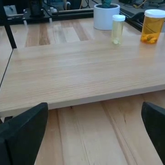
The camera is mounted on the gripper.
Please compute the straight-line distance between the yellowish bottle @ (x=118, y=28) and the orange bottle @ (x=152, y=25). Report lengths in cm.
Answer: 8.2
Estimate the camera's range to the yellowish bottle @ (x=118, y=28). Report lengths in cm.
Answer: 34.0
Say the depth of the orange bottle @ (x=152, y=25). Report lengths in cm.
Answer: 34.3
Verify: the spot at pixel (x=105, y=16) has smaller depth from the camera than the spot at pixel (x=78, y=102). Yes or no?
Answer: no
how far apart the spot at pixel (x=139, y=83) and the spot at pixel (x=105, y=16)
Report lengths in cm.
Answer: 40.2
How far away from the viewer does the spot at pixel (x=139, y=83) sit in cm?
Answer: 25.5
